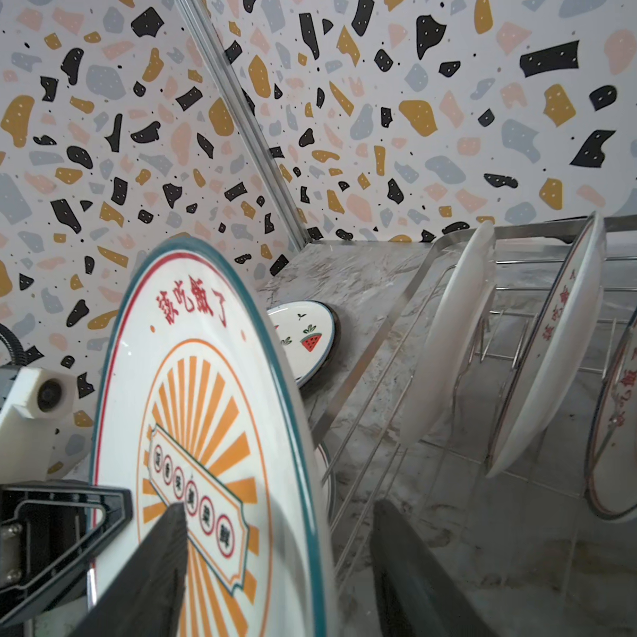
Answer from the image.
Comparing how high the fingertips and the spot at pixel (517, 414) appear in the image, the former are lower.
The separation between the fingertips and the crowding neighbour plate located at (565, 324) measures 16.6 centimeters.
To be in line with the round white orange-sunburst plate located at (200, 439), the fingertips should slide 3.0 centimeters to the left.
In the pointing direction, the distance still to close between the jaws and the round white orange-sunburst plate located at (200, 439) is 4.5 centimeters.
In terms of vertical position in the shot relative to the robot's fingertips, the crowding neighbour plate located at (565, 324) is further up.
